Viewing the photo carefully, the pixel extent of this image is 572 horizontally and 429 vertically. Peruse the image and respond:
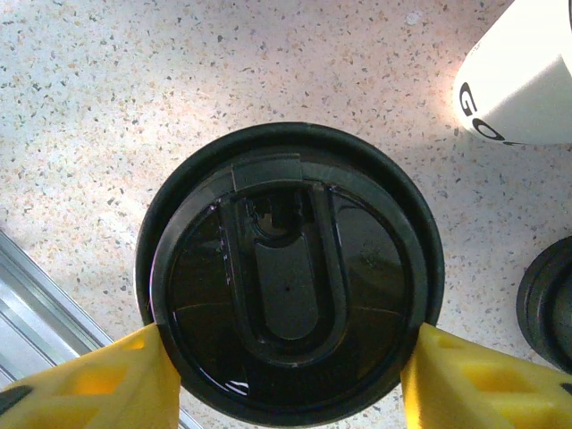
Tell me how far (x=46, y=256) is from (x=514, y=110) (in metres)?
0.281

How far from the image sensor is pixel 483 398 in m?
0.059

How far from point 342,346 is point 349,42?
187 mm

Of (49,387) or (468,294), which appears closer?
(49,387)

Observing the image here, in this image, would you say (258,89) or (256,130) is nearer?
(256,130)

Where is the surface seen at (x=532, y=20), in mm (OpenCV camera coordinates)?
(83, -67, 118)

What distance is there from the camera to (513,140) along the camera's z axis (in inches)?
7.02

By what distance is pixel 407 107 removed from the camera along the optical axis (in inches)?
8.35

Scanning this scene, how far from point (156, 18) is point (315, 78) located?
10.6 cm

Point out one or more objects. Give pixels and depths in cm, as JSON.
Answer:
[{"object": "white cup", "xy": [523, 80], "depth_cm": 13.0}, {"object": "loose black lid", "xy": [550, 304], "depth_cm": 19.8}]

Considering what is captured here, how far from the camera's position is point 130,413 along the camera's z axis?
62mm

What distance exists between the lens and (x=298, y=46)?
0.696ft

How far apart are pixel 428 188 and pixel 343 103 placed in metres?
0.074

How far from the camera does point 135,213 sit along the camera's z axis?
22.7cm

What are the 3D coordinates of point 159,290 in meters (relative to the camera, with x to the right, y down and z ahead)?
(-0.031, 0.018, 0.085)

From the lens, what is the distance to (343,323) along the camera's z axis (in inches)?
3.32

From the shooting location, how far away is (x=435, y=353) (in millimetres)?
75

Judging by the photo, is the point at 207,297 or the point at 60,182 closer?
the point at 207,297
